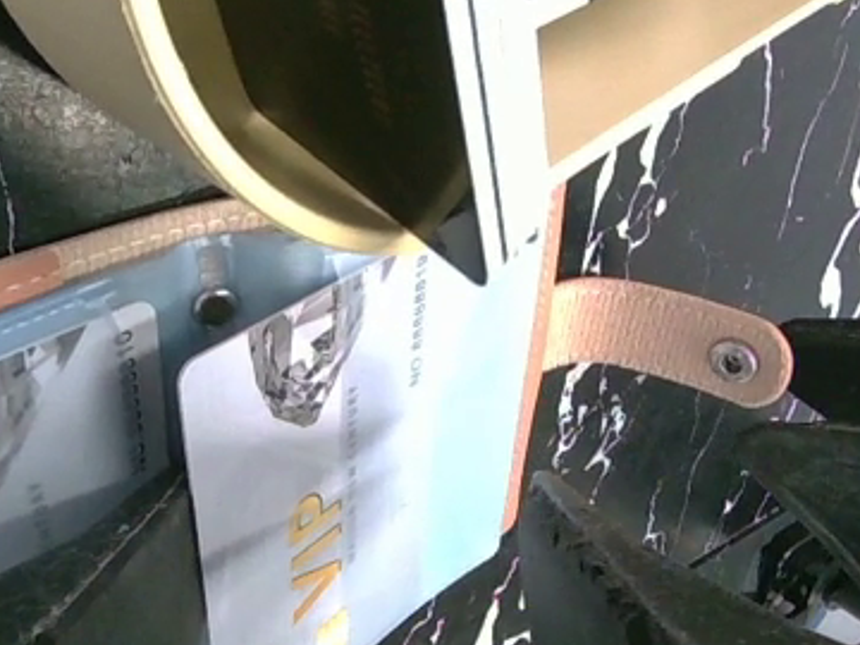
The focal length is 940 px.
Query: Sideways distance, fingertips to the white VIP card located at 349,426? Use centimetres. Answer in JSON. Use signs: + is left.
Result: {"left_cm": 0.2}
Query: How far must I push the gripper forward so the fingertips line up with the white VIP card located at 349,426? Use centimetres. Answer in JSON.
Result: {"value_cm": 1.3}
